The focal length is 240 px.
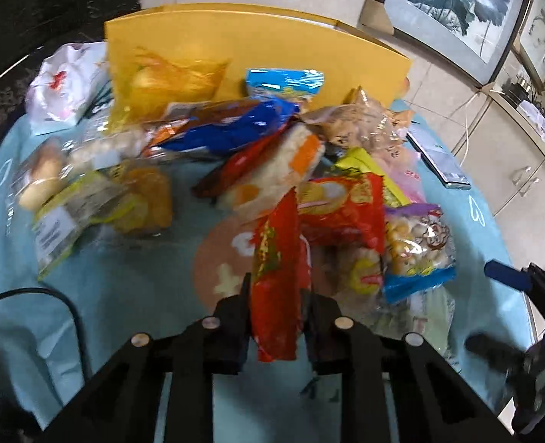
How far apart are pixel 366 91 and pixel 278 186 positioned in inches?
7.22

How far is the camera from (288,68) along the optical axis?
0.637 ft

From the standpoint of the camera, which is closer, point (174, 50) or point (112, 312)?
point (112, 312)

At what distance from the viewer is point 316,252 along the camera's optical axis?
16.1 centimetres

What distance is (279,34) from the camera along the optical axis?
16.3cm

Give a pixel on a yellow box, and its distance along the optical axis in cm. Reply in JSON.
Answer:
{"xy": [261, 41], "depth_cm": 16.8}

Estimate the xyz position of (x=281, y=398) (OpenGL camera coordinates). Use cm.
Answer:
(0.5, -9.6, -10.1)

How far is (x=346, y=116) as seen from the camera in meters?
0.17

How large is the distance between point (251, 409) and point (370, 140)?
0.719 feet

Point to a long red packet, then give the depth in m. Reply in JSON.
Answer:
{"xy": [276, 259], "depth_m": 0.083}

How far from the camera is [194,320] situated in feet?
0.40

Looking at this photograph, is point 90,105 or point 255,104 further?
point 90,105

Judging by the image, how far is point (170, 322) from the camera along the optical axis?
0.12m

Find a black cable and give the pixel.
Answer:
[78,323]

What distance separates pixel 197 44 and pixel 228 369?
233 millimetres

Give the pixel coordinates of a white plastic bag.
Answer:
(62, 87)

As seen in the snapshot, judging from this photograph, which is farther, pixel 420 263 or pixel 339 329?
pixel 420 263

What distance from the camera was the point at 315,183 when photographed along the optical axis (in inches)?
6.05

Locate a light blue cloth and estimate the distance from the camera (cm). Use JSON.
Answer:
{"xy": [130, 275], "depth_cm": 12.8}

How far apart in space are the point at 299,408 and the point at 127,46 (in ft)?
1.01

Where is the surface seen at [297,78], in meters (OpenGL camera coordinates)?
(0.022, 0.132, -0.188)

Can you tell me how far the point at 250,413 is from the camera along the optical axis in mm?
95
